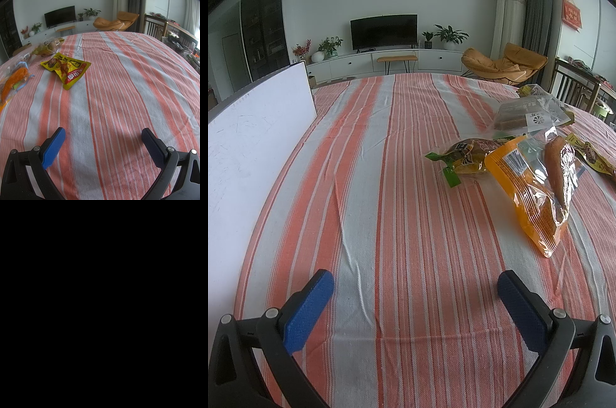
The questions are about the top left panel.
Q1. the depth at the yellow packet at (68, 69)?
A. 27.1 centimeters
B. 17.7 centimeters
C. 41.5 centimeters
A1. B

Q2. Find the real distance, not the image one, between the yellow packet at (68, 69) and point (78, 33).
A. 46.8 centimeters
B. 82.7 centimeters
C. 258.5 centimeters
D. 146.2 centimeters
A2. C

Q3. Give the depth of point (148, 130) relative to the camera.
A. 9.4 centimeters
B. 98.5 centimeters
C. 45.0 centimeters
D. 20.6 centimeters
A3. A

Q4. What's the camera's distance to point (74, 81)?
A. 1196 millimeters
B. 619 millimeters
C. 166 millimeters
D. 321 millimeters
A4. C

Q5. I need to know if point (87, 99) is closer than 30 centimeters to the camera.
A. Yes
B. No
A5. A

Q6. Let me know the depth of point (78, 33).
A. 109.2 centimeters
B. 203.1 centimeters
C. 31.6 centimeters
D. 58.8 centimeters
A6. B

